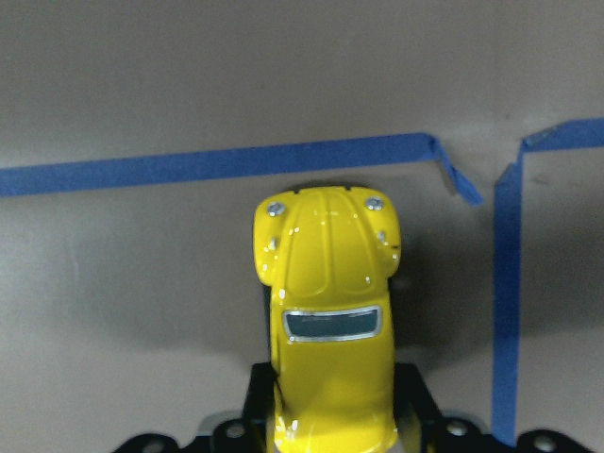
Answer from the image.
How far off is the car at column 327, row 282 from whoever took this picture? In centimetres, please. No need to be exact. Leave out the unit. 13
Find the distance between the car at column 327, row 282 and the spot at column 512, row 101. In centimetres, please. No need to be exact. Leave out the unit. 9
distance camera the spot at column 512, row 101
In centimetres, please. No need to be exact. Leave out the unit. 15
What's the length of the vector from the spot at column 209, row 286 to the spot at column 478, row 244? In centimetres, please. No need to be exact. Leave out the unit. 10
What's the z-distance of the spot at column 184, row 401 from the camera? In centimetres, please. No need to be exact. Leave out the unit. 18
